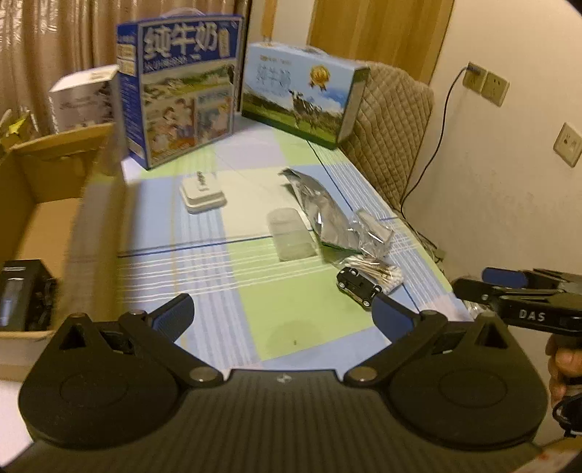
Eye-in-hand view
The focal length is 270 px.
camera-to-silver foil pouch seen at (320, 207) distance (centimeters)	37.5
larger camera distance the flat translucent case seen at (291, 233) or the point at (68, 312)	flat translucent case seen at (291, 233)
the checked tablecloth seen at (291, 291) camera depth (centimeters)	33.5
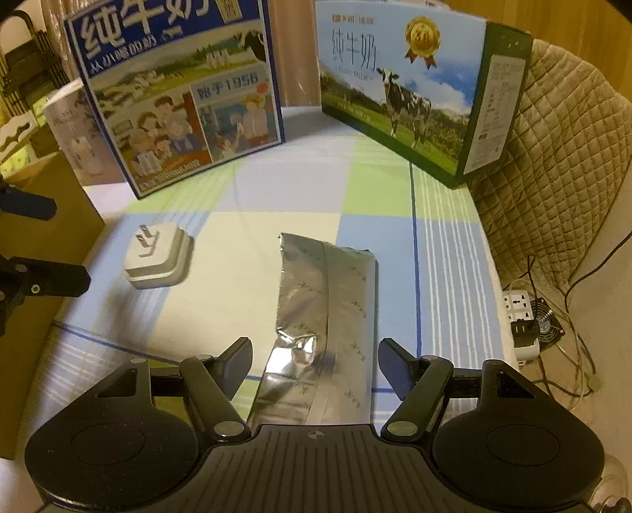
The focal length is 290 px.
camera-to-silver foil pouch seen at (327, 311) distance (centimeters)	18.0
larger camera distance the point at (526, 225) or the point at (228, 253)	point at (526, 225)
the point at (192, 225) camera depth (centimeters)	30.5
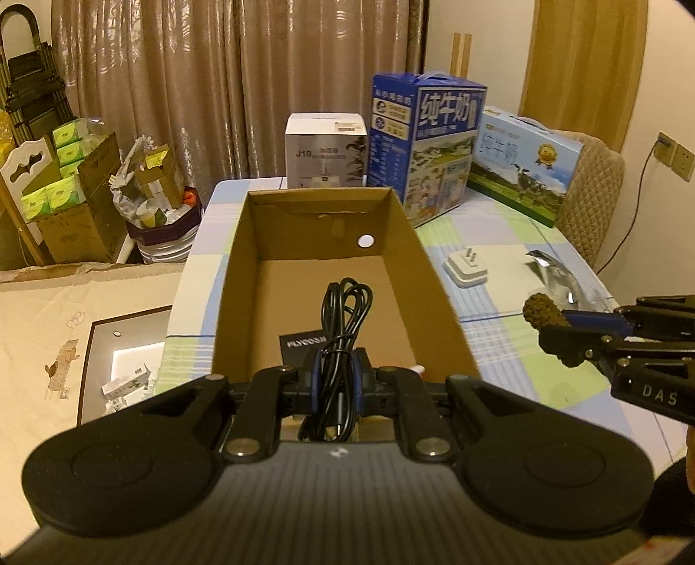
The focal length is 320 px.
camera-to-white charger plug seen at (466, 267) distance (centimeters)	49.1
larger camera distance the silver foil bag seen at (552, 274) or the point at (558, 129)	point at (558, 129)
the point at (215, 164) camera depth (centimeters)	155.7
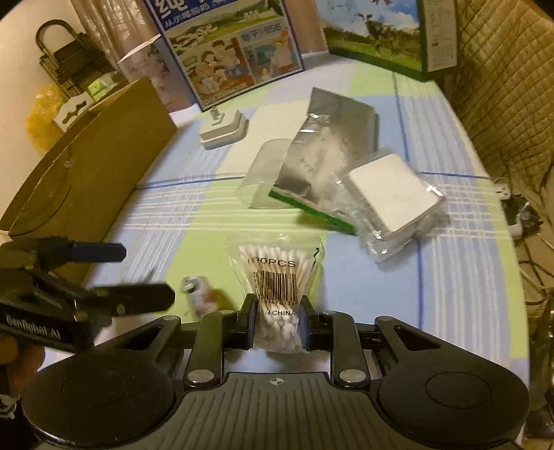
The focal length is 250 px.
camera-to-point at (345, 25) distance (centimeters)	36.5
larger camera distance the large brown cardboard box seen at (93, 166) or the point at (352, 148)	large brown cardboard box seen at (93, 166)
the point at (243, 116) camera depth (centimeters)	35.8
